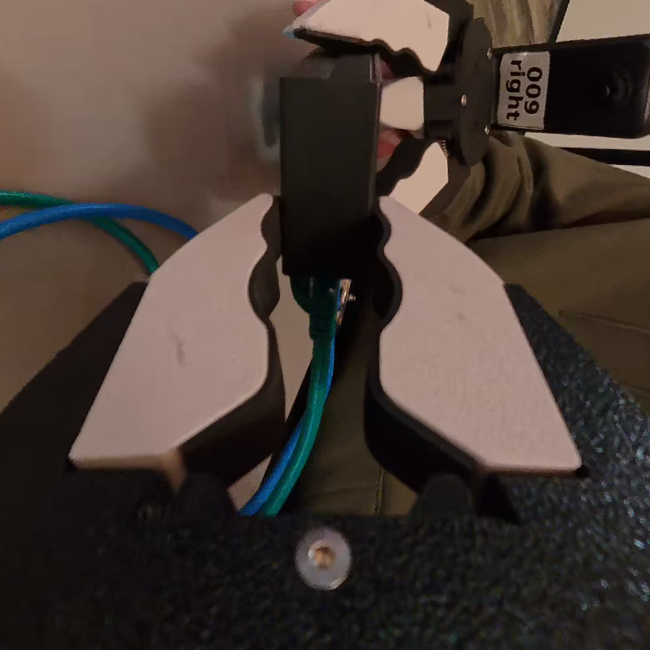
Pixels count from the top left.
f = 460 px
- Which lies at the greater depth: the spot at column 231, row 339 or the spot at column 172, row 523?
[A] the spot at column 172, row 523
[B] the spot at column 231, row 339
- B
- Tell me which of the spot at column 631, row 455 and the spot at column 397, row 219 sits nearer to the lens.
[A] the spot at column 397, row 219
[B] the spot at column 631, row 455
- B
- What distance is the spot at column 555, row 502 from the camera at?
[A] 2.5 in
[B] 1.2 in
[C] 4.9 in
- A
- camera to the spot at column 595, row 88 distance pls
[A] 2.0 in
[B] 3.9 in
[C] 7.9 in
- C
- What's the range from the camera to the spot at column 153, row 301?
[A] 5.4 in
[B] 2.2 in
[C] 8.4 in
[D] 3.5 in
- D
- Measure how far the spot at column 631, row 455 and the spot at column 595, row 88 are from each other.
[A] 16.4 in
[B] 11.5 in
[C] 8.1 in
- C
